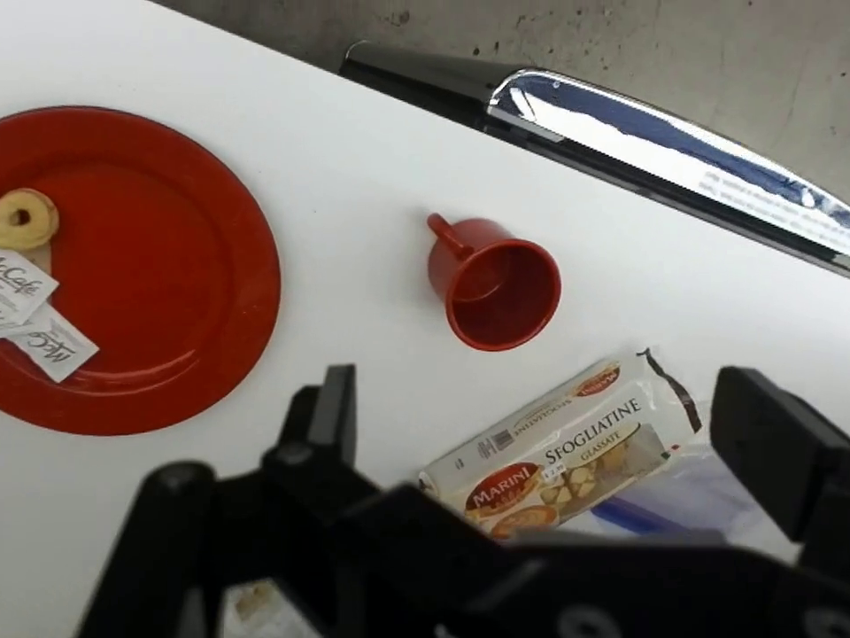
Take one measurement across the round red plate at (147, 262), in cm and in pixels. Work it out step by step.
Actual size ≈ 25.6 cm
Edges: (81, 433), (97, 108)
Size in pixels = √((97 - 81)² + (433 - 108)²) = 325 px
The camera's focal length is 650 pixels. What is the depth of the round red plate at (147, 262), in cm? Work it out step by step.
Depth = focal length · actual size / size in pixels = 650 · 25.6 / 325 = 51.2 cm
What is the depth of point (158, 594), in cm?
8.3
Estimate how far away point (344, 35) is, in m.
1.26
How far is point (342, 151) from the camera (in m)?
0.50
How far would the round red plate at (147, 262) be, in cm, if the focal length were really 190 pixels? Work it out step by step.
Depth = focal length · actual size / size in pixels = 190 · 25.6 / 325 = 15.0 cm
